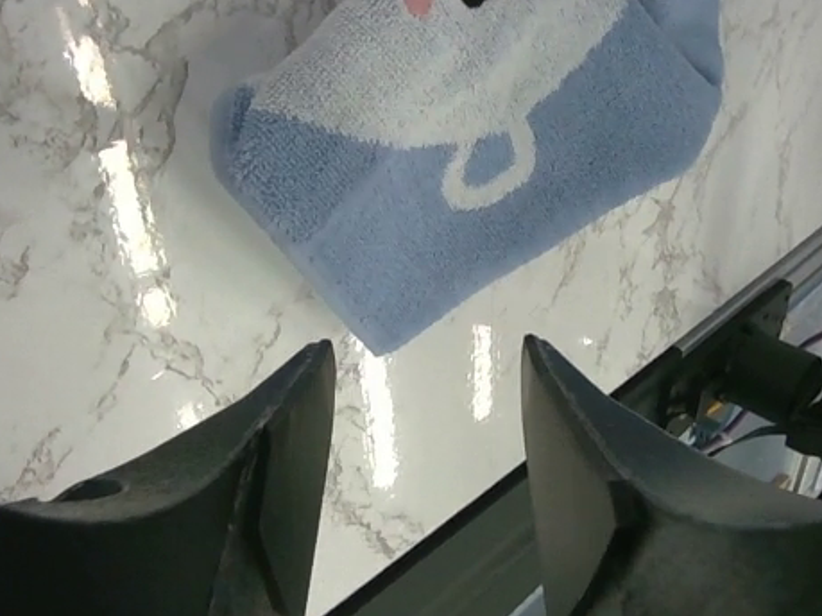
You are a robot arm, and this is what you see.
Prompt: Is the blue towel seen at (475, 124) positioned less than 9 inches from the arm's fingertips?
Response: Yes.

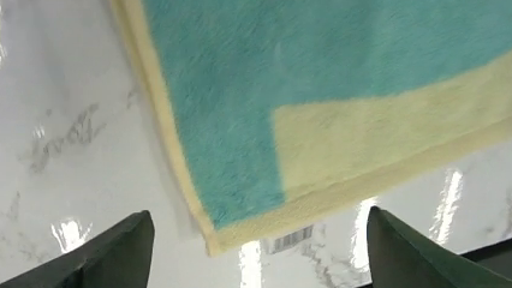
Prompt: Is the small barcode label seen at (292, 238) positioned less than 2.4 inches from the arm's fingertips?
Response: No.

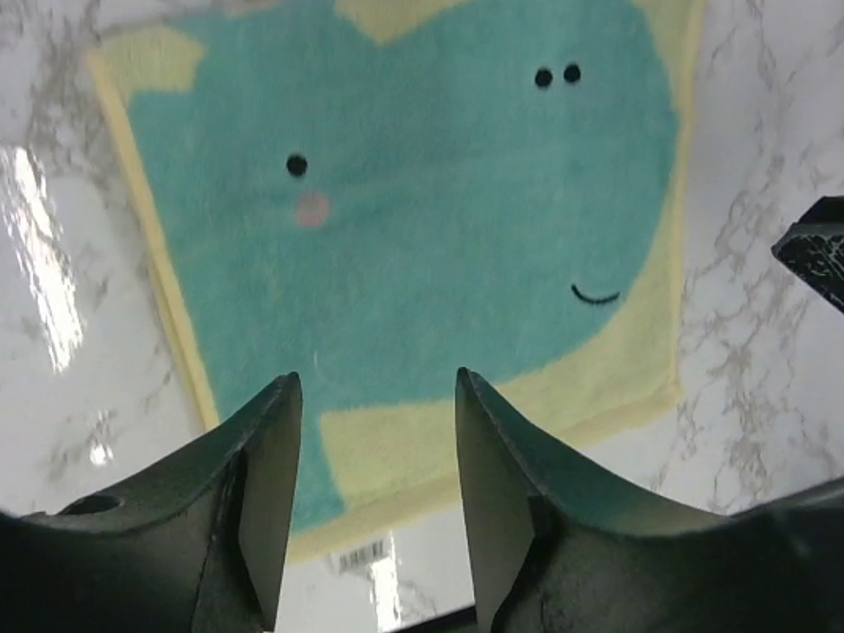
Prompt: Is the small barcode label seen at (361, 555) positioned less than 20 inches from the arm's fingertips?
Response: Yes.

